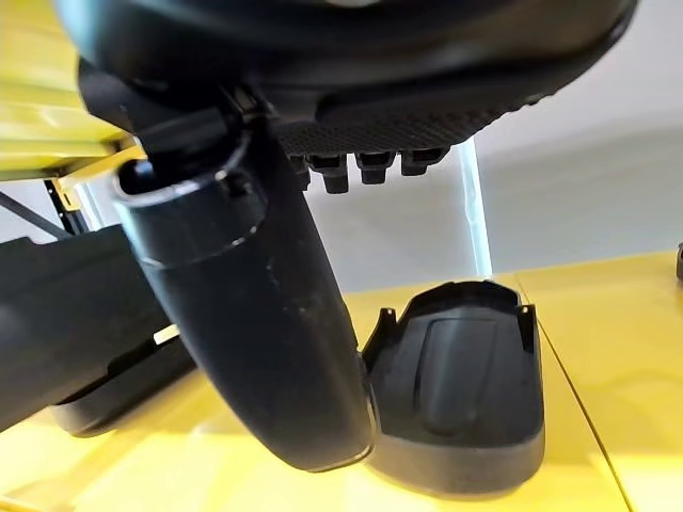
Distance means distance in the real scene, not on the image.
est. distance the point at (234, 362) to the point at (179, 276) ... 2 cm.
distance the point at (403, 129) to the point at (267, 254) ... 4 cm.
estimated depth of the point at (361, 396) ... 8 cm.
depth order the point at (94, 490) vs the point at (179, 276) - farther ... The point at (94, 490).
